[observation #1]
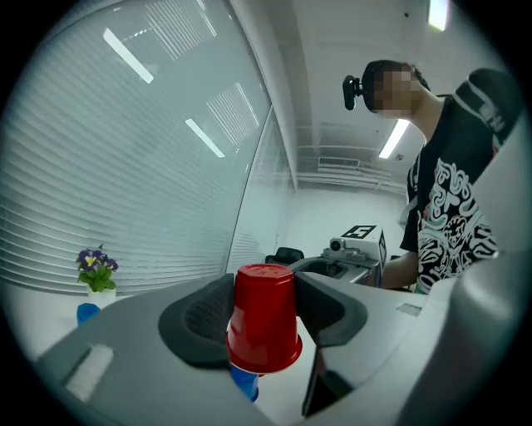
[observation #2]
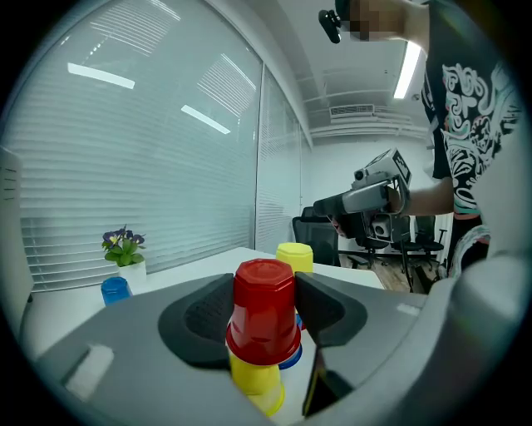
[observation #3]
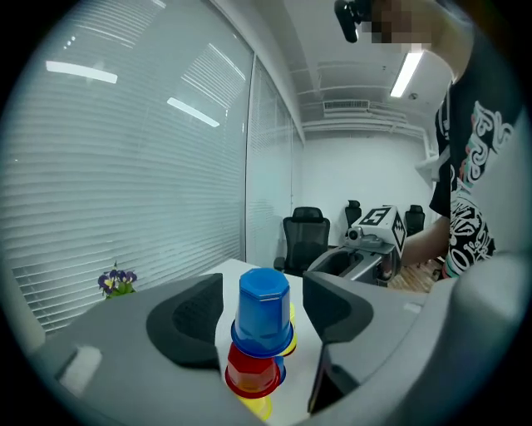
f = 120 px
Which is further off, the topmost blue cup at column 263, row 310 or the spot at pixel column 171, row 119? the spot at pixel column 171, row 119
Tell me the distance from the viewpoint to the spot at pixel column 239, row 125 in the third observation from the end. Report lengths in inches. 27.0 inches
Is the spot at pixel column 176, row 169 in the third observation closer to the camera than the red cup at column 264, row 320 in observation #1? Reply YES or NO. NO
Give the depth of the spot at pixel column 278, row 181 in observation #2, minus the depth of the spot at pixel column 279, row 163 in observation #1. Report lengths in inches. -20.6 inches
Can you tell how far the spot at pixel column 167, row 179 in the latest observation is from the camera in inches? 13.6 inches
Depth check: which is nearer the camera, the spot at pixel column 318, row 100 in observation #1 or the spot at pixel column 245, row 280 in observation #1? the spot at pixel column 245, row 280 in observation #1
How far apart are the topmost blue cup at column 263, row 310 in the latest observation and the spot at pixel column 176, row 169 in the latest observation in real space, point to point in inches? 19.0 inches
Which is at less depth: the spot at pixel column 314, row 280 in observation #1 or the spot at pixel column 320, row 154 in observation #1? the spot at pixel column 314, row 280 in observation #1
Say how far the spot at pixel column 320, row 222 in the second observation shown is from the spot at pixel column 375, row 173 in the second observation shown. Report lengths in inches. 47.2 inches
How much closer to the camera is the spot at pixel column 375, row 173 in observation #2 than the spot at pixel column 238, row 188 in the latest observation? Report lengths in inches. 20.4 inches
